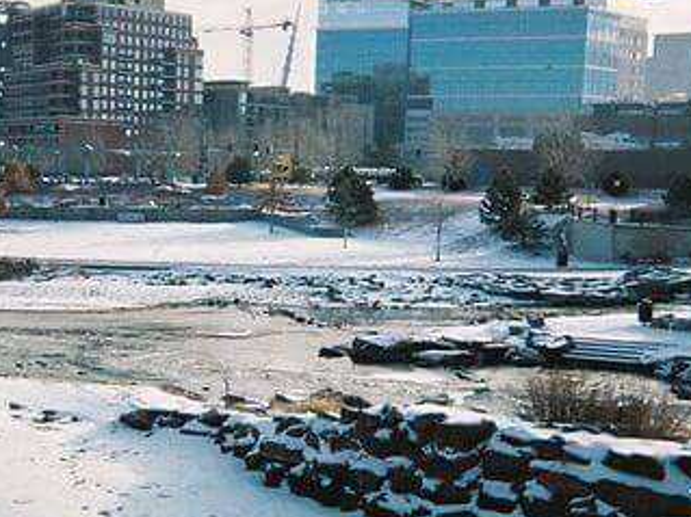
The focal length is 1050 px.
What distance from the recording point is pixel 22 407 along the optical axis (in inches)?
720

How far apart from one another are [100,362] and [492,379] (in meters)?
9.47

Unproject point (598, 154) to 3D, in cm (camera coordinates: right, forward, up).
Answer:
(1759, 7756, 730)

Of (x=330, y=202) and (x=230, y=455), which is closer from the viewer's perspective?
(x=230, y=455)

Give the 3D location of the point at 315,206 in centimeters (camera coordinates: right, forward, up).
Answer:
(-202, 6839, 335)

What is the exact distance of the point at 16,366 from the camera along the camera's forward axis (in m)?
24.7

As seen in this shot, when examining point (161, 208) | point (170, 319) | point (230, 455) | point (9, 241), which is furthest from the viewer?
point (161, 208)

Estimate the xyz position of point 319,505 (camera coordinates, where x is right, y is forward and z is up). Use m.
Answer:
(-0.33, 12.97, -3.03)

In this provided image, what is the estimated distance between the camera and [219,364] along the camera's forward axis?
85.0 feet

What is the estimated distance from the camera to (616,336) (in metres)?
29.3

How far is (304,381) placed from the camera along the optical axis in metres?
24.0

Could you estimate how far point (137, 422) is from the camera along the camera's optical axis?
53.8 ft

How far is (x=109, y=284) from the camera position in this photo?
1594 inches

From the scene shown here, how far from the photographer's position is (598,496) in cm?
1124

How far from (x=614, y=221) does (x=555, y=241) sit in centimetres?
279

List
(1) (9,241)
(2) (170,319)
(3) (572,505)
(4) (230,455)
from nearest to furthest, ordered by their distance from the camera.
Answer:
(3) (572,505) → (4) (230,455) → (2) (170,319) → (1) (9,241)

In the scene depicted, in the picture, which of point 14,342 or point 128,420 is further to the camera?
point 14,342

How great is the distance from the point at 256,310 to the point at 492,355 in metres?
10.6

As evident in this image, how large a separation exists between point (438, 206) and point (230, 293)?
25.5 meters

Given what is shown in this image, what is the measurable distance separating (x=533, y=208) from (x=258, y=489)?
144 ft

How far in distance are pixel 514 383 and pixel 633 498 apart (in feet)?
44.9

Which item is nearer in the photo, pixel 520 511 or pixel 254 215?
pixel 520 511

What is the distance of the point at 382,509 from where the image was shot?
12491mm
